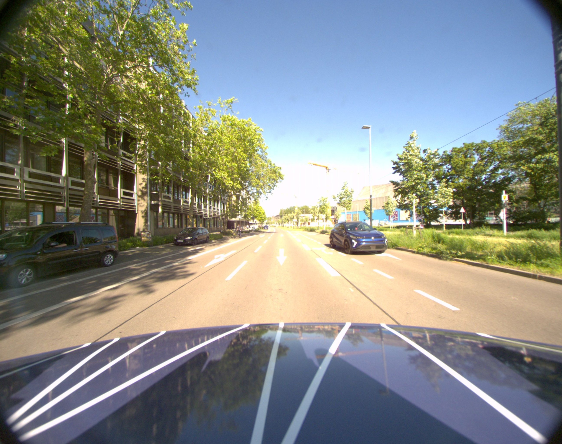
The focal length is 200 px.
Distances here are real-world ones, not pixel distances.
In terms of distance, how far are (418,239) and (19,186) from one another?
78.5 feet

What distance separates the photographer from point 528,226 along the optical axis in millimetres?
28659

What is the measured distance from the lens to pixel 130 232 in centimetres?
2207

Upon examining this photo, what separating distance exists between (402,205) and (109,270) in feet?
175

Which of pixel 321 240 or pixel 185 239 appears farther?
pixel 321 240

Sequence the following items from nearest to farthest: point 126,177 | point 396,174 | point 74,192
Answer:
1. point 396,174
2. point 74,192
3. point 126,177

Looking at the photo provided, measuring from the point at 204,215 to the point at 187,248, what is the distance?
20769 mm

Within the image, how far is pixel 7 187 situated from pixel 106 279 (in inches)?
517

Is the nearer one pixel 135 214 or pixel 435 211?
pixel 135 214

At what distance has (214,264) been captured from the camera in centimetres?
884

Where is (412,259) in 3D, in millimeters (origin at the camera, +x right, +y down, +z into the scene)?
(5390, 1467, 8186)

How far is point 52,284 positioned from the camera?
247 inches

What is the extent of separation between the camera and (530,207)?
3857 centimetres

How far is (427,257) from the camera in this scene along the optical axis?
26.7 feet

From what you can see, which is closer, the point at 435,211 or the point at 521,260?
the point at 521,260

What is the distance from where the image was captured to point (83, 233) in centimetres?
736

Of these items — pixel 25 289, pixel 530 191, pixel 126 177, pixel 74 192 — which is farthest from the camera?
pixel 530 191

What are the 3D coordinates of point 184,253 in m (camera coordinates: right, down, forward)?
(-6.35, 1.92, 12.83)

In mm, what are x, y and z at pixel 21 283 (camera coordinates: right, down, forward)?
(-7312, 1657, 5529)

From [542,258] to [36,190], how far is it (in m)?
24.6

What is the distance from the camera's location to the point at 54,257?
247 inches

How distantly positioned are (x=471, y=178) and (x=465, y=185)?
13.3 feet

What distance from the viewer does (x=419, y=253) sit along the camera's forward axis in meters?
8.69
